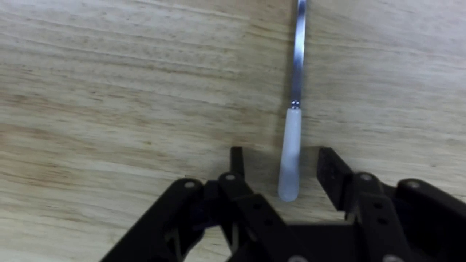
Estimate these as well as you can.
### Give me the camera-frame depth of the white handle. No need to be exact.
Close to 17 centimetres.

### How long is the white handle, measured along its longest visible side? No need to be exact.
Roughly 6 centimetres at its longest.

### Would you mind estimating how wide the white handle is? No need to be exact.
It's about 1 centimetre across.

